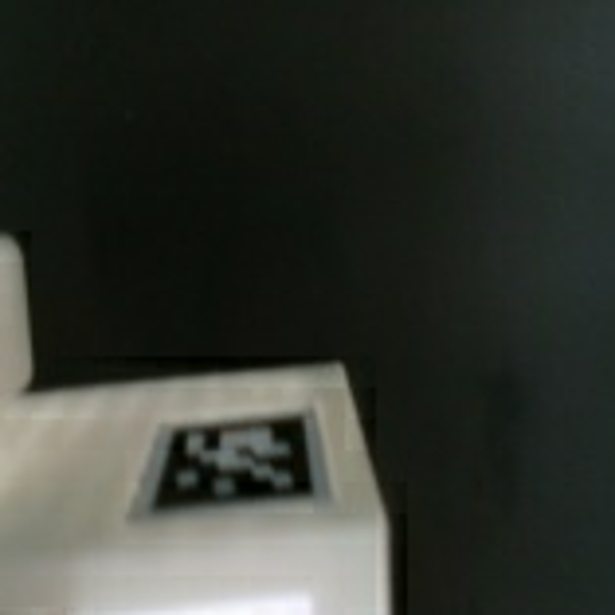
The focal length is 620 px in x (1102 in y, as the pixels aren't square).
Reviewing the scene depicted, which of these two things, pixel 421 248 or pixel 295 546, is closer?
pixel 295 546

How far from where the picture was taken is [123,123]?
0.344ft

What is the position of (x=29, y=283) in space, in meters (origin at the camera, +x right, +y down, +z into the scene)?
(-0.048, -0.002, 0.106)

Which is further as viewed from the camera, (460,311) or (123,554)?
(460,311)

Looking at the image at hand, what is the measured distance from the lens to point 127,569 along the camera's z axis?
0.223ft

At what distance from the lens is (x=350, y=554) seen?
6.9 centimetres

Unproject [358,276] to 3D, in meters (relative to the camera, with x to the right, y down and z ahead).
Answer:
(0.009, -0.003, 0.109)

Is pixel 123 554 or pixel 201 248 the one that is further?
pixel 201 248

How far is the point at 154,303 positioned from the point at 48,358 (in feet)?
0.064

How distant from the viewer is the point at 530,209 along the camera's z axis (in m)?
0.110

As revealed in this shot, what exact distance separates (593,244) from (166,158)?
2.95 inches

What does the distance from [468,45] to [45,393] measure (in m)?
0.081

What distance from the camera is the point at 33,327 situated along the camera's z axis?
0.352 ft

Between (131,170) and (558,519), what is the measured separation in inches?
3.34

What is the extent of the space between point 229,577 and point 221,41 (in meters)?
0.056

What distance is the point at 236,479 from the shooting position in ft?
0.264

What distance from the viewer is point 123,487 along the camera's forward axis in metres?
0.080

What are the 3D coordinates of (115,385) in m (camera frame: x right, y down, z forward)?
(-0.034, 0.008, 0.109)

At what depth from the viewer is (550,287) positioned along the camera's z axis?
0.112 meters

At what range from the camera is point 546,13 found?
0.107 meters
